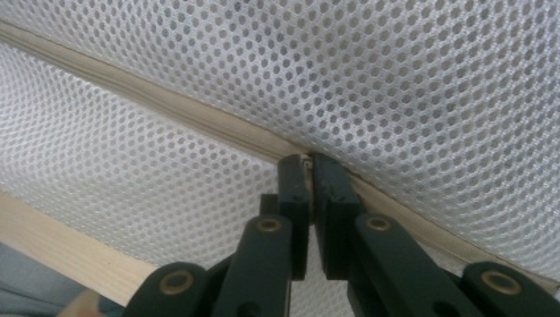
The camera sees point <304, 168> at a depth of 8.9cm.
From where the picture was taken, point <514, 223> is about 8.8cm away.
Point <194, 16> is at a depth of 8.5cm.
